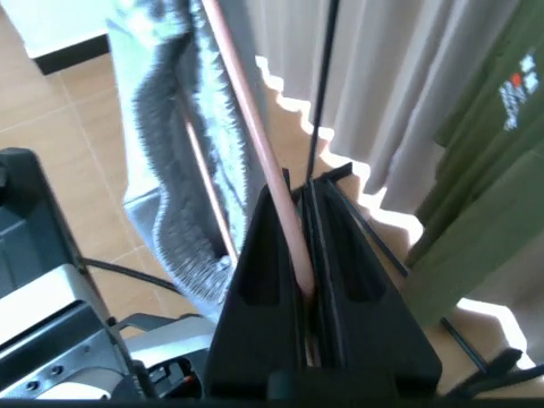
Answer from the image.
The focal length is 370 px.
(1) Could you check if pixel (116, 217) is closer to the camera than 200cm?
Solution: Yes
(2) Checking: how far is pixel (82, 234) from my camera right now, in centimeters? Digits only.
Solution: 126.5
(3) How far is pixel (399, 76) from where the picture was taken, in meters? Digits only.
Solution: 0.872
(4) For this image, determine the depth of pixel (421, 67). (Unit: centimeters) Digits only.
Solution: 79.3
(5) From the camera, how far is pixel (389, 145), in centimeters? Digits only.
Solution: 103.2
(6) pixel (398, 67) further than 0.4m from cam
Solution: Yes
